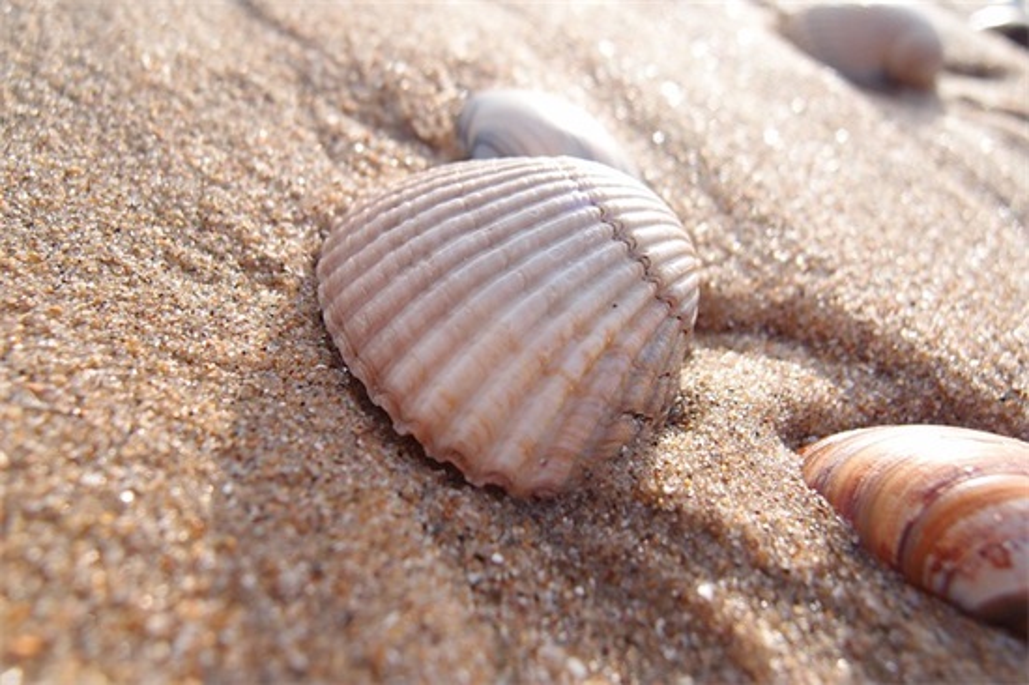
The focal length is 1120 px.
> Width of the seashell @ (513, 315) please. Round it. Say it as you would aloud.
three centimetres
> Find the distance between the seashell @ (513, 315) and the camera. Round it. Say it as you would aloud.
nine centimetres
